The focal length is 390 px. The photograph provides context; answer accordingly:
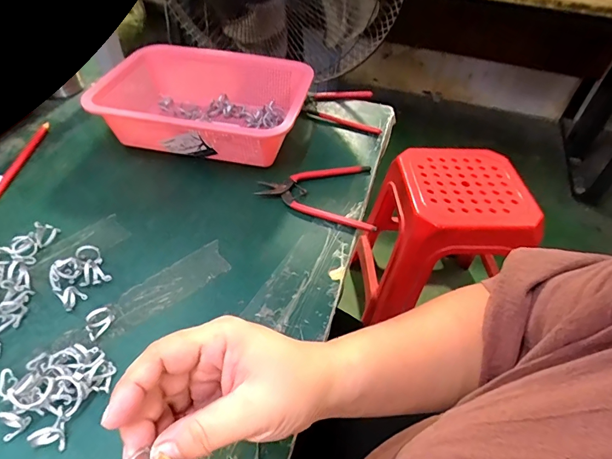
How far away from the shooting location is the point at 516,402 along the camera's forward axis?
20.3 cm

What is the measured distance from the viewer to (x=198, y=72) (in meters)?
0.58

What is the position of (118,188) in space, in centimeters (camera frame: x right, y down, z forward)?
(-22.4, -4.9, 47.0)

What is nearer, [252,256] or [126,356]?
[126,356]

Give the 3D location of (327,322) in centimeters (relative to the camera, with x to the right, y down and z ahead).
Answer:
(2.0, 8.7, 36.5)

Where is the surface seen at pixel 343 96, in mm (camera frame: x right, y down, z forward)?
(60, -213, 632)

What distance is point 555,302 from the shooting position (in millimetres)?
263

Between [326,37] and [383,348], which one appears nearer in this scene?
[383,348]

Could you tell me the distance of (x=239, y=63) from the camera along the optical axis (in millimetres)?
560

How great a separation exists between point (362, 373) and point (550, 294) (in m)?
0.14

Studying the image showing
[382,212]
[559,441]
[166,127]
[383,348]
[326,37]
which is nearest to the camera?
[559,441]

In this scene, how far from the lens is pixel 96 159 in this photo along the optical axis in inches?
20.09

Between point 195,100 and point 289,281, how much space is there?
1.199 ft

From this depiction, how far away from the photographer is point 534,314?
278 millimetres

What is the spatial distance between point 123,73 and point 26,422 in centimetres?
41.5

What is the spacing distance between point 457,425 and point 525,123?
1868mm

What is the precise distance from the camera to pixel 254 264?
0.41 meters

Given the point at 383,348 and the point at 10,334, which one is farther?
the point at 10,334

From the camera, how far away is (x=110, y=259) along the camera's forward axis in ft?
1.32

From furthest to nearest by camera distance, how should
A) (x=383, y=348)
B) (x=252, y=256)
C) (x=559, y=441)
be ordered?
1. (x=252, y=256)
2. (x=383, y=348)
3. (x=559, y=441)

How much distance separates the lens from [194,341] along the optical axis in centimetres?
21.0

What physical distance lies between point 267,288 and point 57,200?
0.28 m

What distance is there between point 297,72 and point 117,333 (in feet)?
1.32
